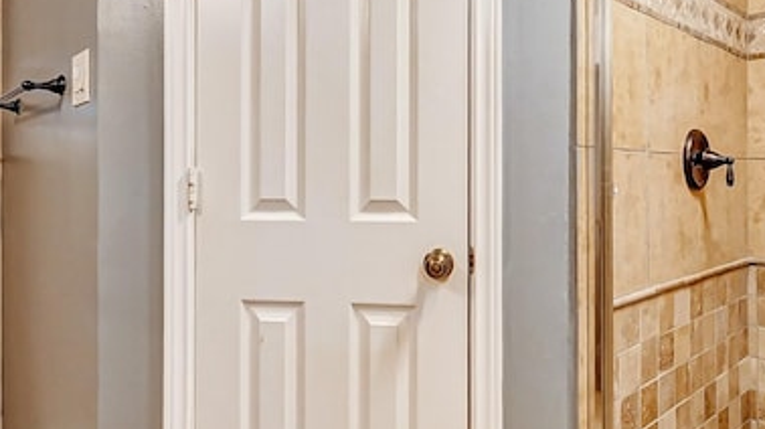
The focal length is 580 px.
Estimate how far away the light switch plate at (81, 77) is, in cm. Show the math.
Edge pixels: (80, 51), (80, 105)
Actual span ≈ 12.5 cm
Span in the image = 105 − 51 = 54 px
Depth = focal length × actual span / span in the image = 580 × 12.5 / 54 = 134.3 cm
